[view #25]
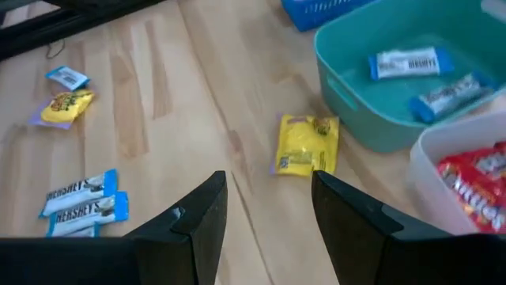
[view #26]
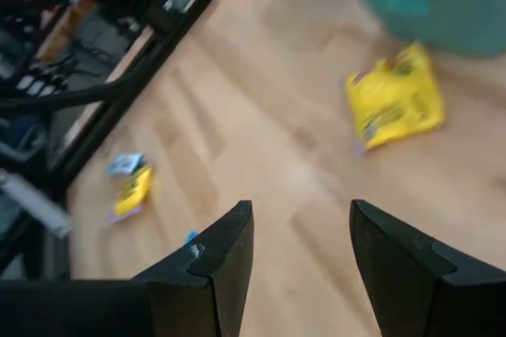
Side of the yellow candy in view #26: right.
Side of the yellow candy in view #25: left.
